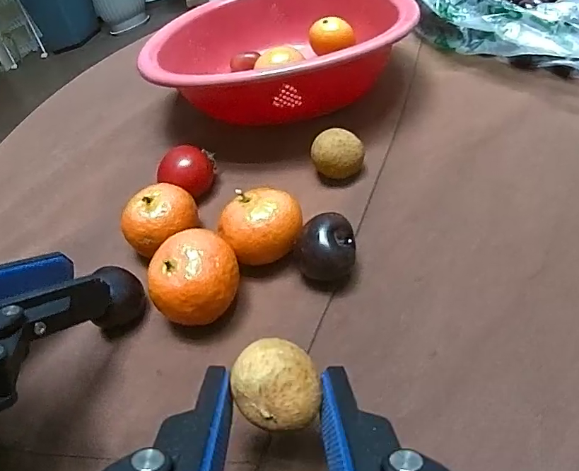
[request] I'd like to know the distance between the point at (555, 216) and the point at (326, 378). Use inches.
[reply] 6
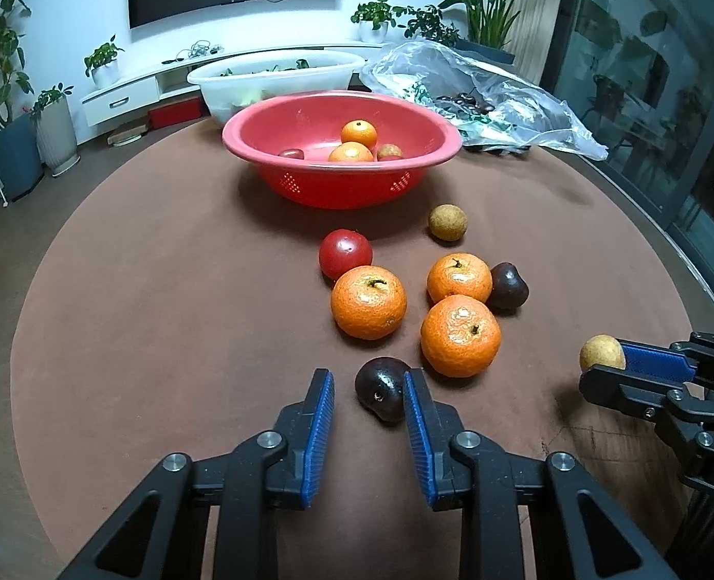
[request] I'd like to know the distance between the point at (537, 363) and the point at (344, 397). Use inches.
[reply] 5
